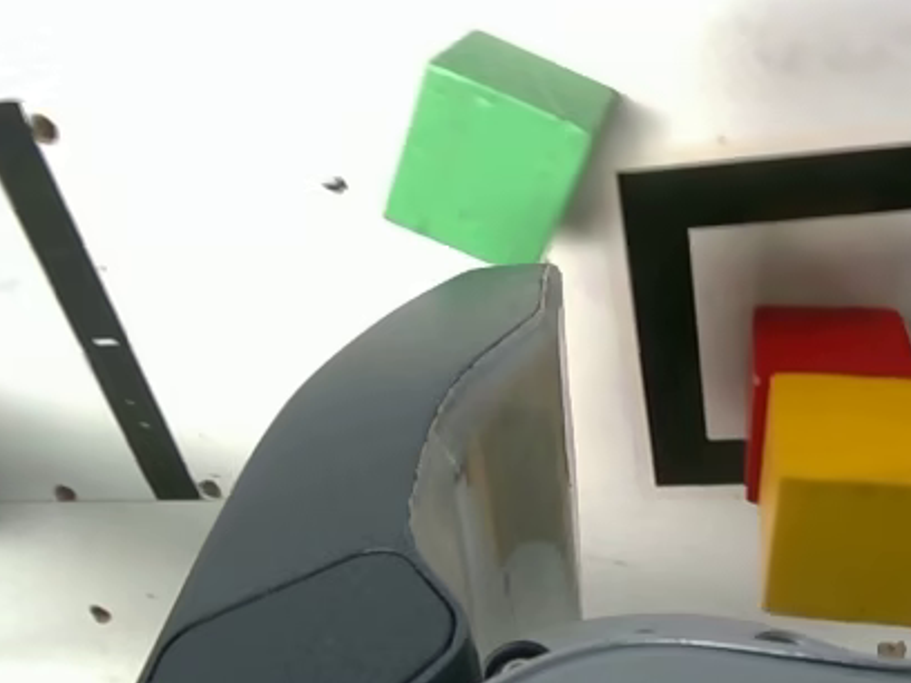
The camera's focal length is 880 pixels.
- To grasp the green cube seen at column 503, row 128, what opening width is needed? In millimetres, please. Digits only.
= 39
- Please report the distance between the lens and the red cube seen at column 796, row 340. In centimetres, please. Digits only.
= 22.8
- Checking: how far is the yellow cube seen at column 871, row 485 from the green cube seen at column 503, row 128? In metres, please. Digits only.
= 0.108
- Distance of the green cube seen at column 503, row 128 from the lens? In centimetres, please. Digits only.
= 19.1
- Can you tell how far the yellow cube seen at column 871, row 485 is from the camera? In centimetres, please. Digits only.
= 17.5
